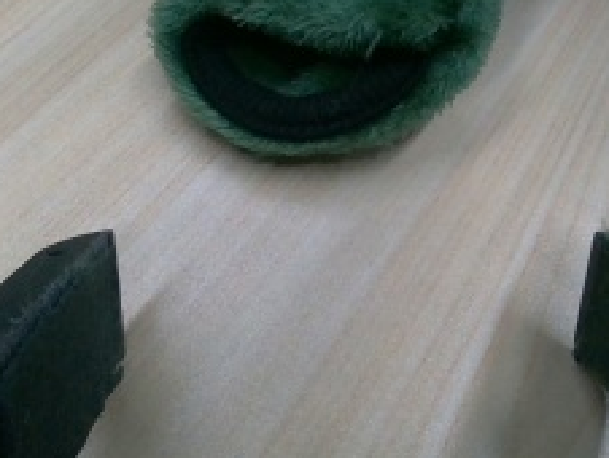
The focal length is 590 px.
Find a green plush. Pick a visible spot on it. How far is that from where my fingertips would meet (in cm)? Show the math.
Where the fingertips would meet: at (349, 268), depth ~ 11.4 cm
Green plush: at (330, 12), depth ~ 10.7 cm
Ahead = object depth - fingertip depth = 10.7 - 11.4 = -0.7 cm
Right of the fingertips ~ -0.4 cm
Down from the fingertips ~ -4.7 cm
Distance = sqrt(ahead**2 + right**2 + down**2) = sqrt((-0.7)**2 + (-0.4)**2 + (-4.7)**2) = 4.8 cm
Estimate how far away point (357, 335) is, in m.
0.105
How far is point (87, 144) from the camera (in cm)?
12.5
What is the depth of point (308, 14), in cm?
10.8
